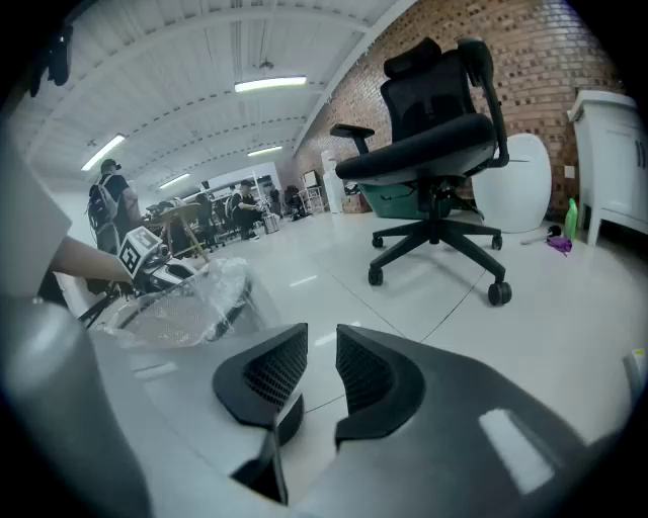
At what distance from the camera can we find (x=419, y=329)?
1.045ft

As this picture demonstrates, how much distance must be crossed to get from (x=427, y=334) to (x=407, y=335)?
0.162ft

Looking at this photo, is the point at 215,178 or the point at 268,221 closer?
the point at 268,221

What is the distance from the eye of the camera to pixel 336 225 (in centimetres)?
187.5

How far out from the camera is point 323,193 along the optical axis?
424.9cm

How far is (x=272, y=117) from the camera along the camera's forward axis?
10.523 ft

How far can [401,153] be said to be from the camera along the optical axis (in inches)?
11.85

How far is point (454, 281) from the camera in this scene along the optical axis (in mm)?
421

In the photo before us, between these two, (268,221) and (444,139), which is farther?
(268,221)

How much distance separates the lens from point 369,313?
0.425 m

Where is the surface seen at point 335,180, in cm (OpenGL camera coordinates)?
(26.3, 147.4, -287.7)

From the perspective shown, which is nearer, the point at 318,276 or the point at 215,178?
the point at 318,276

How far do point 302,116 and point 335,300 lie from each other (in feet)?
16.986

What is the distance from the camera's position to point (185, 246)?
2.592 meters

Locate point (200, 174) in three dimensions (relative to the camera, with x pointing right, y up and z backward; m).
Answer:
(-4.433, 2.910, -4.327)

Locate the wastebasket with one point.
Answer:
[182,303]

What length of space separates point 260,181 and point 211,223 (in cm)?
327.5

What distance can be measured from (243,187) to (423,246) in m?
3.168
